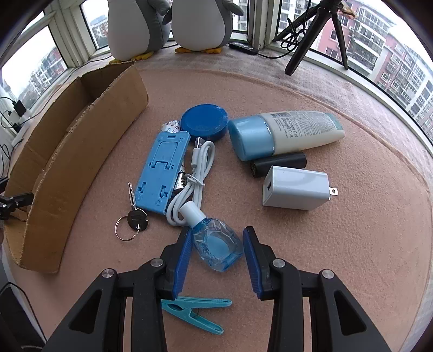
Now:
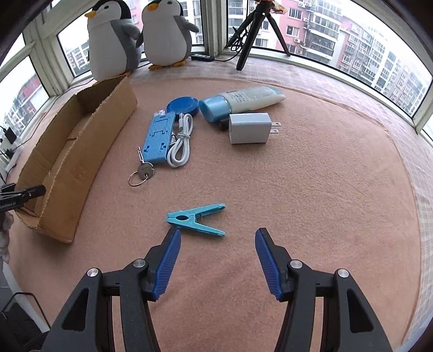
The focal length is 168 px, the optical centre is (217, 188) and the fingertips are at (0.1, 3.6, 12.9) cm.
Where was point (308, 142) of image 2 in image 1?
[358, 213]
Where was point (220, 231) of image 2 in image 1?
[218, 326]
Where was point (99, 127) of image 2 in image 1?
[89, 135]
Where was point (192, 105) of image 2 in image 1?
[217, 124]
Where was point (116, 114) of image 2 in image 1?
[111, 119]
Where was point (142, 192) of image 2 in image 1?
[131, 248]
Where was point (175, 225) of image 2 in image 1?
[165, 310]
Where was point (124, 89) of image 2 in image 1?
[127, 82]
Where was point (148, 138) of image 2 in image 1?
[147, 169]
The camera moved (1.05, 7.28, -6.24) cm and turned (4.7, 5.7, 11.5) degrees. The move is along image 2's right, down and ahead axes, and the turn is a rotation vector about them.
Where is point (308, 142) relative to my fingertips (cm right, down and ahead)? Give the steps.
Same point in image 1: (358, 213)
Lens distortion: too large to triangulate
Depth by eye ≈ 20.3 cm
Right of the camera ≈ 12.7 cm
Down from the camera ≈ -6.4 cm
Offset = (right, down, depth) − fingertips = (12.7, -6.4, 20.3) − (0.1, 3.6, 12.9) = (12.6, -10.0, 7.4) cm
Between the fingers? no
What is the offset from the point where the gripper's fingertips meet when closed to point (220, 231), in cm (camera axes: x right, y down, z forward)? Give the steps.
Same point in image 1: (218, 326)
Lens distortion: too large to triangulate
Depth by eye ≈ 14.3 cm
Right of the camera = (x − centre x) × depth ÷ focal length = (220 − 217) × 14.3 ÷ 168 = 0.3 cm
Down from the camera = (y − centre y) × depth ÷ focal length = (231 − 188) × 14.3 ÷ 168 = 3.7 cm
Offset = (right, down, depth) − fingertips = (0.3, 3.7, 14.3) − (0.1, 3.6, 12.9) = (0.2, 0.1, 1.4) cm
Between the fingers? maybe
